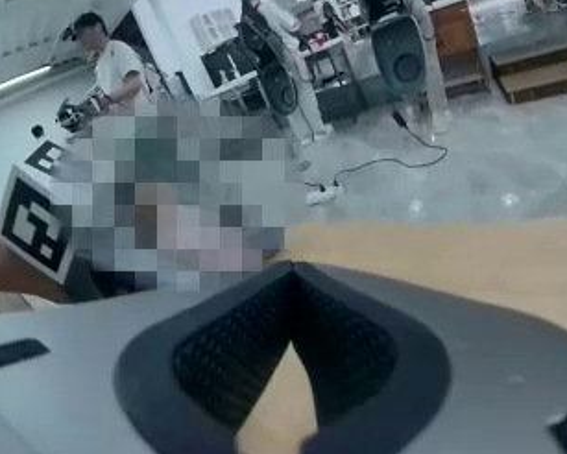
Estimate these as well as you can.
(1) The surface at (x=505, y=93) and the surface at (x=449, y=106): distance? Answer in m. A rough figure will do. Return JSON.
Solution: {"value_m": 0.5}
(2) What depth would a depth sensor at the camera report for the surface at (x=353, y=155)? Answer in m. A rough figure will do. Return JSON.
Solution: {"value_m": 2.1}
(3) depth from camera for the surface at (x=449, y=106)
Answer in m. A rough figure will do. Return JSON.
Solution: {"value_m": 1.9}
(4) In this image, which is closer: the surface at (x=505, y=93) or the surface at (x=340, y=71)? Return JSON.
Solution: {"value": "surface at (x=505, y=93)"}
